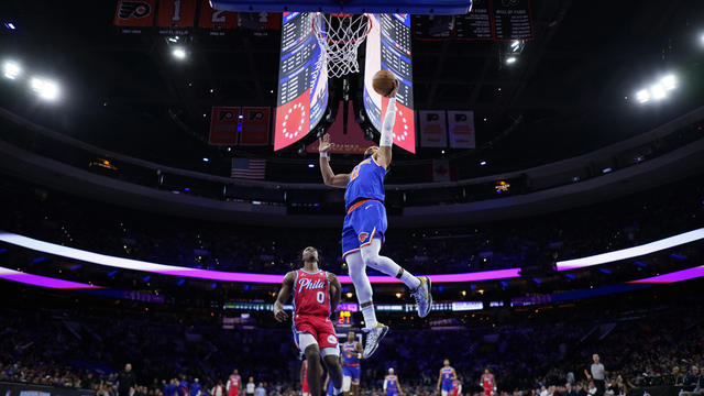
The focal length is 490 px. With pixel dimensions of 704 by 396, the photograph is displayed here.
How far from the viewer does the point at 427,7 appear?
530 centimetres

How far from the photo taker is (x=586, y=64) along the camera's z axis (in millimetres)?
18094

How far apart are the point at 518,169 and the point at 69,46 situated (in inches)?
900

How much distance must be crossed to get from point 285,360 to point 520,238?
1569cm

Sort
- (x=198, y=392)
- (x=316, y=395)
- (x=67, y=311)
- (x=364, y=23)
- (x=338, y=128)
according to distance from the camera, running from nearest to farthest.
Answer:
1. (x=316, y=395)
2. (x=364, y=23)
3. (x=338, y=128)
4. (x=198, y=392)
5. (x=67, y=311)

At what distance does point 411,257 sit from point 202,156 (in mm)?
13733

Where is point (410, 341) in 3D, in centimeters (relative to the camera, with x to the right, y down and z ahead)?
(351, 857, 2912)

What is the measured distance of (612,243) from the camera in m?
24.6

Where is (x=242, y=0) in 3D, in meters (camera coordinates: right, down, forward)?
(-1.17, -2.11, 5.22)

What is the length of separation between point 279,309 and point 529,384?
70.0 ft

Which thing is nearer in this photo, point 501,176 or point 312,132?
point 312,132

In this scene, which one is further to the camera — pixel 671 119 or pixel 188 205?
pixel 188 205

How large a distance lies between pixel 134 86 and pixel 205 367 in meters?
15.3

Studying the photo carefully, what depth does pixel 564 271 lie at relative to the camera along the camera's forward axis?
84.8ft

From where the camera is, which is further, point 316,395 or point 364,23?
point 364,23

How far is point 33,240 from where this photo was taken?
22016mm

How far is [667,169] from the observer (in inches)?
910

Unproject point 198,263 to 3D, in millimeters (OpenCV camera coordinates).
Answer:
(-8553, 3648, 27203)

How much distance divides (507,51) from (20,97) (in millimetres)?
19532

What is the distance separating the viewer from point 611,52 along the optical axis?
17.0 m

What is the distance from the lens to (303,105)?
374 inches

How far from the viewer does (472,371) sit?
87.0 feet

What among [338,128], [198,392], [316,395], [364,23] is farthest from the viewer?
[198,392]
